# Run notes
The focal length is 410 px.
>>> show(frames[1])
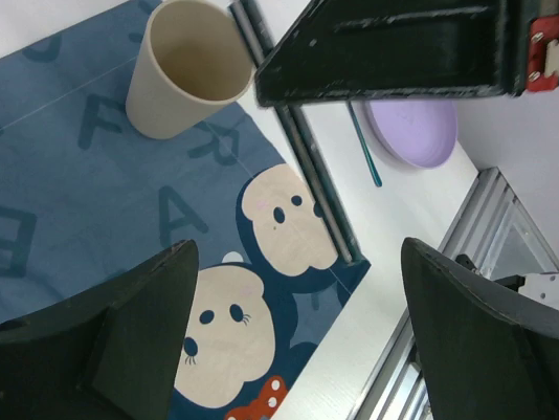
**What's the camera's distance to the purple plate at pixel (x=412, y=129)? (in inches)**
about 24.7 in

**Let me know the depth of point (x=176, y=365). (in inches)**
about 5.0 in

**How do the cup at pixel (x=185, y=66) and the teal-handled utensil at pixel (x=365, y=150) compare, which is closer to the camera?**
the cup

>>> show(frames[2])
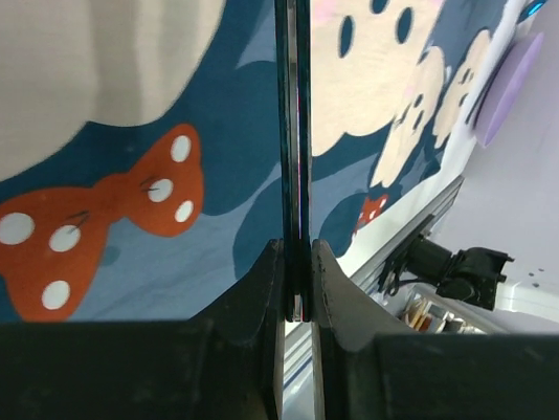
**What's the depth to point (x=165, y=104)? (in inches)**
about 5.2 in

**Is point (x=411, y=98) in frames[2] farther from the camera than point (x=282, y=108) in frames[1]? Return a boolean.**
true

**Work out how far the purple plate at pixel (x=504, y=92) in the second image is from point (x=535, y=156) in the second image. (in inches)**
about 10.3 in

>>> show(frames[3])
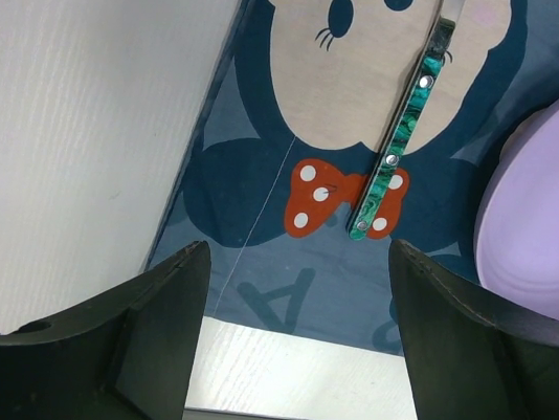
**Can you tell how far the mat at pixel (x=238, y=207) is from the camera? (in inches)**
about 9.4 in

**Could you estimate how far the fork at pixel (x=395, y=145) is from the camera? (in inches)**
about 9.0 in

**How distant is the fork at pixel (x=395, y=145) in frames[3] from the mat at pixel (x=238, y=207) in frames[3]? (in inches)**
about 3.8 in

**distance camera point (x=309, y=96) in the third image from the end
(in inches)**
about 5.6 in

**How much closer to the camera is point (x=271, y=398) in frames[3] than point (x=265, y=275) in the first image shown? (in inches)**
4.6 in

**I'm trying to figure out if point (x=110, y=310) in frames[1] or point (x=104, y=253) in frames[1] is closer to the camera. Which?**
point (x=110, y=310) in frames[1]

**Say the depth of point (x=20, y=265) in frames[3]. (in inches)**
about 9.3 in

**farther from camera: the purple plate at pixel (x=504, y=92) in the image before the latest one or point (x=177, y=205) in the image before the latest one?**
the purple plate at pixel (x=504, y=92) in the image before the latest one

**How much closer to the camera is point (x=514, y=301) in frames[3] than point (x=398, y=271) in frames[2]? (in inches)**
13.1 in

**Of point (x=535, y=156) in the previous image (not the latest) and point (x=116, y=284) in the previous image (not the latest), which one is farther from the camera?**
point (x=535, y=156) in the previous image (not the latest)

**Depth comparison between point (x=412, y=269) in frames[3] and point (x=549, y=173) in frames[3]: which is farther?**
point (x=549, y=173) in frames[3]

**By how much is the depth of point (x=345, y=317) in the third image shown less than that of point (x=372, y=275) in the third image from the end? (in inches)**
9.2 in

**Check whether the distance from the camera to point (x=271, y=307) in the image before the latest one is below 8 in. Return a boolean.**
true

